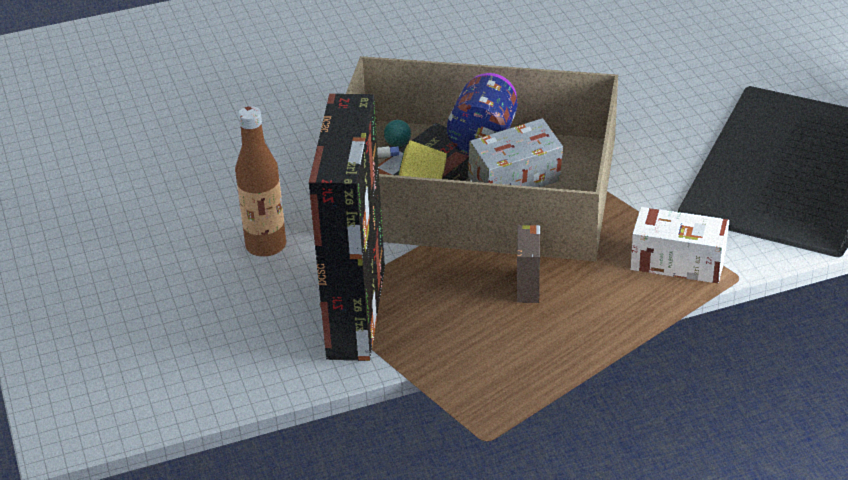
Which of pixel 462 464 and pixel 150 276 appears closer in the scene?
pixel 150 276

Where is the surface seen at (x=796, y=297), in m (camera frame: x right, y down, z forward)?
(0.746, 0.115, 3.231)

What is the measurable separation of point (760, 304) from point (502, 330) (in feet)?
3.870

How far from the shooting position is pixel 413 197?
2276 mm

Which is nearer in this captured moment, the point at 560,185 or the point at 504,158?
the point at 504,158

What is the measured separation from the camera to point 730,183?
240.0 cm

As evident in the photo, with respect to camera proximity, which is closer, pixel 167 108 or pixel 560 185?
pixel 560 185

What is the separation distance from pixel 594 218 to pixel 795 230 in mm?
303

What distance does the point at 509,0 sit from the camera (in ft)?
9.356

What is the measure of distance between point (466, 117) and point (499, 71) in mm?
163

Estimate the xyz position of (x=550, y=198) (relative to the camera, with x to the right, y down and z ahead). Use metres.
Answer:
(0.175, -0.057, 2.233)

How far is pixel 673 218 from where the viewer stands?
225.2 cm

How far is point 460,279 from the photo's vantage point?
7.443 feet

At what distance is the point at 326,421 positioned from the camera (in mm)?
3008

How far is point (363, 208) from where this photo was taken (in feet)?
6.663

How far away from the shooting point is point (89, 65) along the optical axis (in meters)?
2.734

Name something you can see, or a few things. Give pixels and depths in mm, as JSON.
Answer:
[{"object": "jar", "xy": [481, 110], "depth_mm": 2329}, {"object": "bottle", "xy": [259, 189], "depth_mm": 2247}]

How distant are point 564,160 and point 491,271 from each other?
0.924 feet
